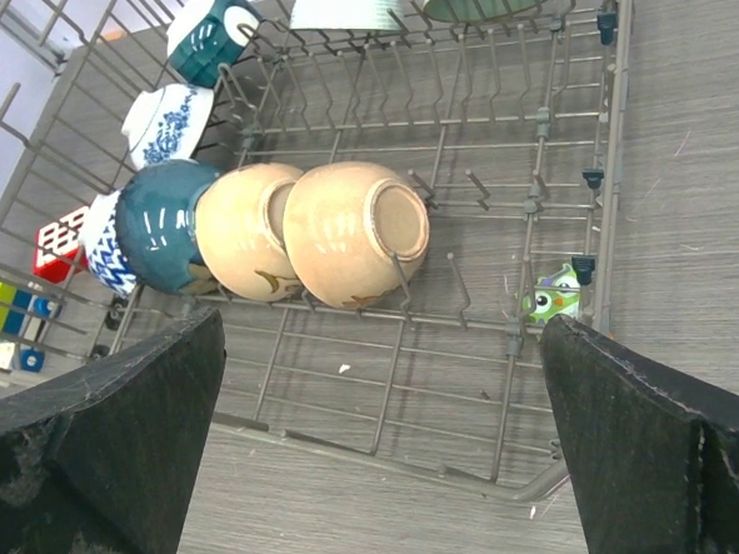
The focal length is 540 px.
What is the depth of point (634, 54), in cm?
49.3
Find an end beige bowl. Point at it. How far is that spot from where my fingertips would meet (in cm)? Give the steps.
Where the fingertips would meet: pixel (381, 326), depth ≈ 14.9 cm
End beige bowl: pixel (356, 231), depth ≈ 36.5 cm
Forward = object depth − fingertip depth = 36.5 − 14.9 = 21.6 cm
Right of the fingertips ≈ -2.1 cm
Down from the fingertips ≈ -3.7 cm
Straight-line distance = √(forward² + right² + down²) = √(21.6² + (-2.1)² + (-3.7)²) = 22.0 cm
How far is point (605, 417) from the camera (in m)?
0.106
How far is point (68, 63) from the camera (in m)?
0.868
